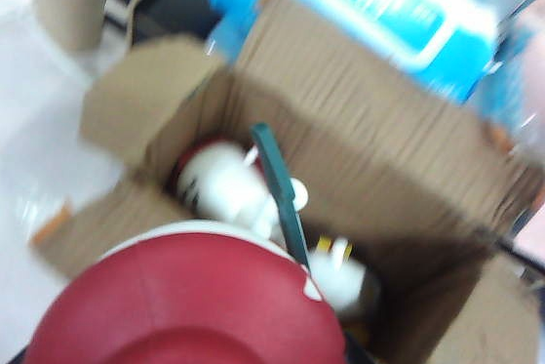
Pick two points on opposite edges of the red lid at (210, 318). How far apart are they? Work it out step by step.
True size: about 5.6 cm
Edges: (43, 318), (335, 318)
Apparent size = 335 - 43 = 292 px
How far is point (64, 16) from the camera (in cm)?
37.4
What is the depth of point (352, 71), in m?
0.28
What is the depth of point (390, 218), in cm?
29.9
